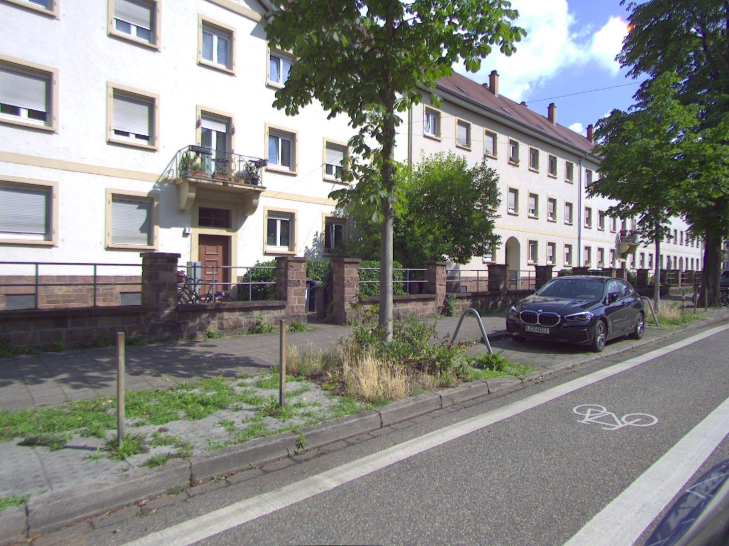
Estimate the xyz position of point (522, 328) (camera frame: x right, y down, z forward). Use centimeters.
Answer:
(323, 109, 954)

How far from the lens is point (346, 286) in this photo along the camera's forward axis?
36.2ft

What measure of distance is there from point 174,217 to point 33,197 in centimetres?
374

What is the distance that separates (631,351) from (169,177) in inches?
516

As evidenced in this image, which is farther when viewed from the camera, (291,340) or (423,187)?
(423,187)

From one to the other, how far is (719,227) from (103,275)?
73.0 ft

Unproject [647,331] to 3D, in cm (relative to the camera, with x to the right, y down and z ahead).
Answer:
(718, 143, 1202)

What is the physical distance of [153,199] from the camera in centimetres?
1358

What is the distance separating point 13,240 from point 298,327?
8.03 meters

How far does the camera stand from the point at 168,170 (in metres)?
13.9

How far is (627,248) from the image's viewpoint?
41.2 m

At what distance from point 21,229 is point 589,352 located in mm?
13785

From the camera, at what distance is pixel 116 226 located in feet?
42.7

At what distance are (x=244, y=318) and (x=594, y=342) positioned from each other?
22.8 feet

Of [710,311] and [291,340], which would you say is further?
[710,311]

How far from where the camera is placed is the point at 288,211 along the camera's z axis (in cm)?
1702

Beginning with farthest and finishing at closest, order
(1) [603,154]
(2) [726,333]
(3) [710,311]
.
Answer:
(3) [710,311], (1) [603,154], (2) [726,333]

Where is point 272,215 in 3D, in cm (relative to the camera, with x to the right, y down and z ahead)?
(-345, -208, 1670)

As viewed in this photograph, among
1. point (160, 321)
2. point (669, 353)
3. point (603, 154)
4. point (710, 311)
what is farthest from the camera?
point (710, 311)

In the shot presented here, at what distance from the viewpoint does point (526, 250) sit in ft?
97.3

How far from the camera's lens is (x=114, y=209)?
13.0 m

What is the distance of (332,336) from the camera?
9.39m

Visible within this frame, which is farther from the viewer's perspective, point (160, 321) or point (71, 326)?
point (160, 321)
